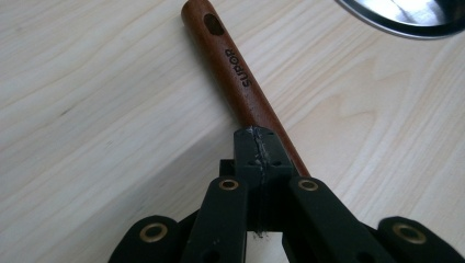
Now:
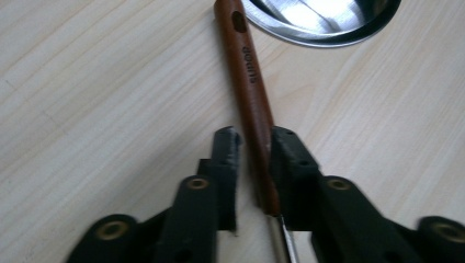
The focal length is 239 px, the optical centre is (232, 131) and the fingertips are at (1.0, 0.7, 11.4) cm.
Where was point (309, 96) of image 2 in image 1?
[406, 82]
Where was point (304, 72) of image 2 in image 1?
[398, 59]
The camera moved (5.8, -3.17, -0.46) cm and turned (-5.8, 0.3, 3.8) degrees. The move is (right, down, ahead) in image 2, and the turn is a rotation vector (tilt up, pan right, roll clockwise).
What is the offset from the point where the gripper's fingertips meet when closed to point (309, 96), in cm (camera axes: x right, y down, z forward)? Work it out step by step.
Match in image 1: (406, 82)
Lens distortion: small
Corrected for the turn = (406, 82) rotated by (5.8, -0.3, -3.8) degrees = (405, 45)
Disparity in x = 405 - 309 = 96 px
Pixels from centre = 405 - 232 = 173 px
Depth = (focal length * move right - pixels from centre * move ahead) / disparity = (239 * 5.8 - 173 * (-0.46)) / 96 = (1386.2 - (-79.58)) / 96 = 1465.78 / 96 = 15.3 cm
Right of the camera = (x - centre x) * depth / focal length = (309 - 232) * 15.3 / 239 = 4.9 cm
Down from the camera = (y - centre y) * depth / focal length = (96 - 131) * 15.3 / 239 = -2.2 cm
Offset = (right, down, depth) - fingertips = (4.9, -2.2, 15.3) - (1.0, 0.7, 11.4) = (3.9, -2.9, 3.9) cm
Between the fingers? no
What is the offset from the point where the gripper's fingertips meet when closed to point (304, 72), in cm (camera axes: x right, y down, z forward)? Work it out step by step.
Match in image 1: (398, 59)
Lens distortion: small
Corrected for the turn = (398, 59) rotated by (5.8, -0.3, -3.8) degrees = (396, 21)
Disparity in x = 396 - 304 = 92 px
Pixels from centre = 396 - 232 = 164 px
Depth = (focal length * move right - pixels from centre * move ahead) / disparity = (239 * 5.8 - 164 * (-0.46)) / 92 = (1386.2 - (-75.44)) / 92 = 1461.64 / 92 = 15.9 cm
Right of the camera = (x - centre x) * depth / focal length = (304 - 232) * 15.9 / 239 = 4.8 cm
Down from the camera = (y - centre y) * depth / focal length = (72 - 131) * 15.9 / 239 = -3.9 cm
Offset = (right, down, depth) - fingertips = (4.8, -3.9, 15.9) - (1.0, 0.7, 11.4) = (3.8, -4.6, 4.5) cm
Between the fingers? no
